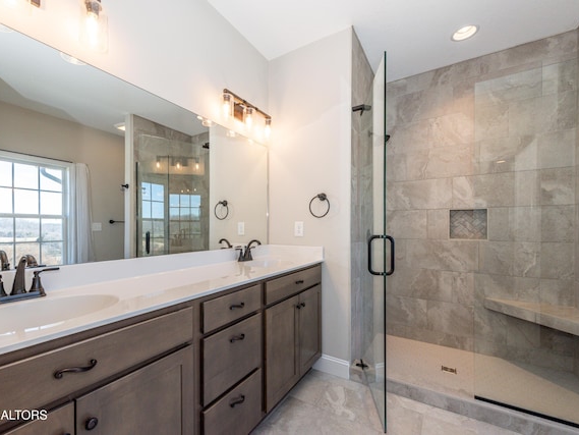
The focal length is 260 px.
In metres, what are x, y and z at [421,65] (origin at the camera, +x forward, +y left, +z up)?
(2.55, -1.25, 1.44)

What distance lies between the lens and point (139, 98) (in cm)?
143

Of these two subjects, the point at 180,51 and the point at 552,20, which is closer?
the point at 180,51

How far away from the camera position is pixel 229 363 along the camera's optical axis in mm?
1206

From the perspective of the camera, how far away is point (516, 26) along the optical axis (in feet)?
6.80

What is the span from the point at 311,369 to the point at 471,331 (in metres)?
1.49

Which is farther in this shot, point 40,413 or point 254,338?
point 254,338

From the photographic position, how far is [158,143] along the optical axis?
1549mm

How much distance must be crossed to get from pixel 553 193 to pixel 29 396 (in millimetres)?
2978

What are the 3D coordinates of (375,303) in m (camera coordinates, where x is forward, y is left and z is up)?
(1.86, -0.60, -0.59)

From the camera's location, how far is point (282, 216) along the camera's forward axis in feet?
7.72

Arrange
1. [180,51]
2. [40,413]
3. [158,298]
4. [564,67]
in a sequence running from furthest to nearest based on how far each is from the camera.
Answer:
[564,67] > [180,51] > [158,298] > [40,413]

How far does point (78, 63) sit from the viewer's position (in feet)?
3.84

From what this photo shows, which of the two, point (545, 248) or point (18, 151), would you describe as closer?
point (18, 151)

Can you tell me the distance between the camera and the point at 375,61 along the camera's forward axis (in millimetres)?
2538

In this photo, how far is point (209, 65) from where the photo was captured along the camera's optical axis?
1.86 metres

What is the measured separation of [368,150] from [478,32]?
127cm

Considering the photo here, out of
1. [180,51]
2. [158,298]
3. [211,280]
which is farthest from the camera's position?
[180,51]

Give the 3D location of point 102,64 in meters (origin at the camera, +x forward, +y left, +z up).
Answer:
(1.25, 0.91, 0.74)

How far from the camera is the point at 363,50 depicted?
2.36m

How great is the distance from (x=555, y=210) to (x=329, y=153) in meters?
1.71

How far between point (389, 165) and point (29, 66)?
2730 millimetres

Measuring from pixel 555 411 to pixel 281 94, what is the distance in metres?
2.90
